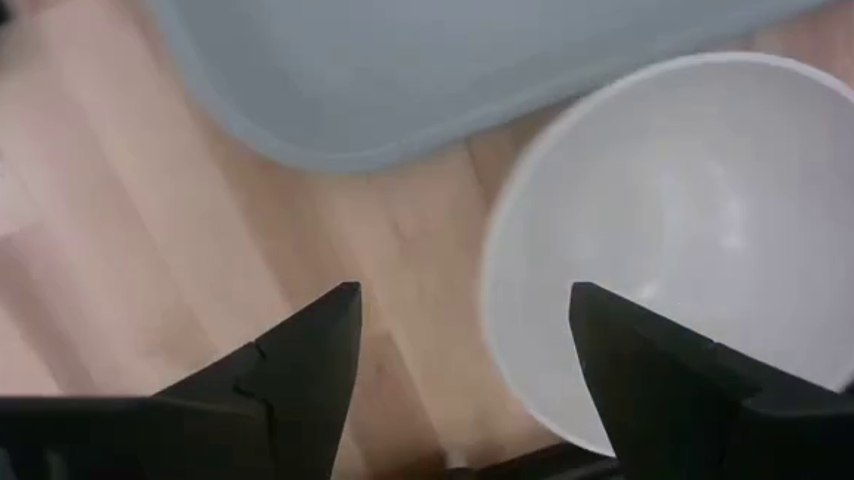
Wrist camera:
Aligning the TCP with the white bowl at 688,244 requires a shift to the right.
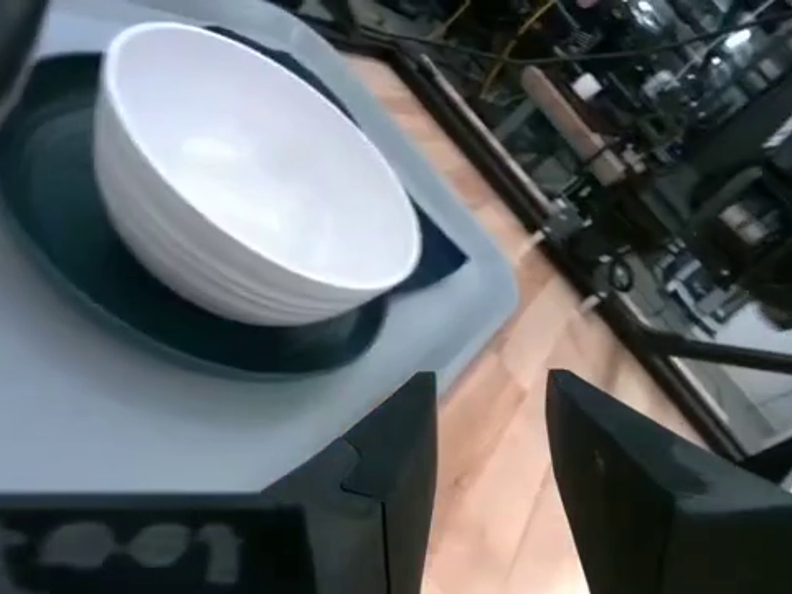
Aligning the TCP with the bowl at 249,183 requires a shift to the left.
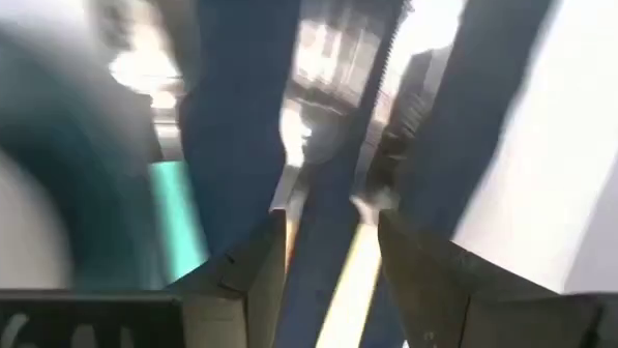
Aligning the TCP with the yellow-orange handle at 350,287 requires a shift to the right.
